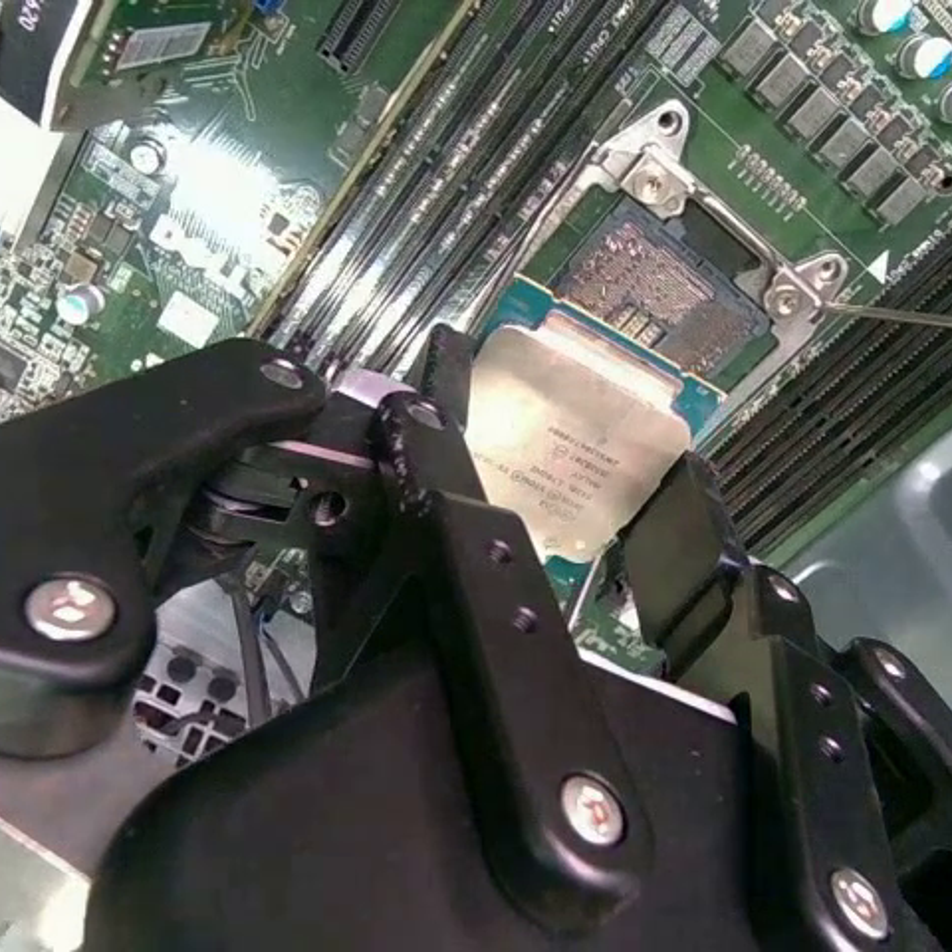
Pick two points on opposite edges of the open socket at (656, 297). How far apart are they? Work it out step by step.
True size ≈ 5.9 cm
Endpoints: (583, 238), (748, 371)
Apparent size = sqrt((748 - 583)^2 + (371 - 238)^2) = 212 px
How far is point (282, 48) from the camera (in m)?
0.18
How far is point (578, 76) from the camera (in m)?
0.18
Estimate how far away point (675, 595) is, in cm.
13.3
